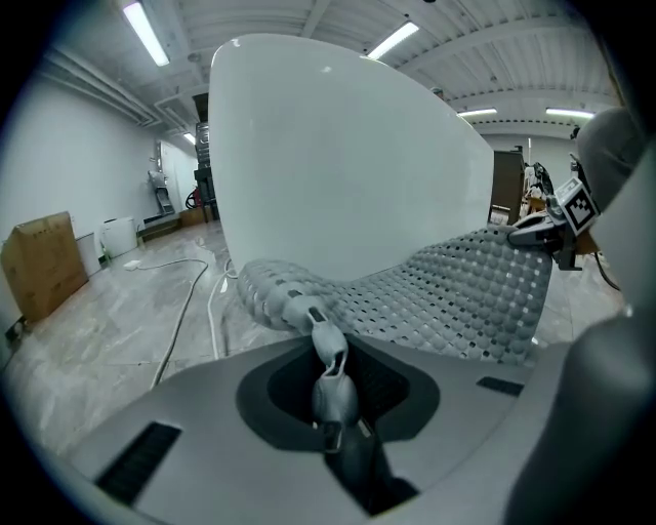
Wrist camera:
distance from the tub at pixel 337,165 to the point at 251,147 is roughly 163 millimeters
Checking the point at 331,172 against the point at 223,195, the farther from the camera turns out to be the point at 331,172.
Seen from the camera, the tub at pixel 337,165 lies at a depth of 281 millimeters.
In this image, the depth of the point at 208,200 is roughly 2019 millimeters.
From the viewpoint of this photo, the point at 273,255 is 285 millimeters away.
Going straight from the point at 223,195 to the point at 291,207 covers 126 millimeters.
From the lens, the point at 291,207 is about 273 millimeters away.
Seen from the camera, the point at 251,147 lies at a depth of 207 millimeters.
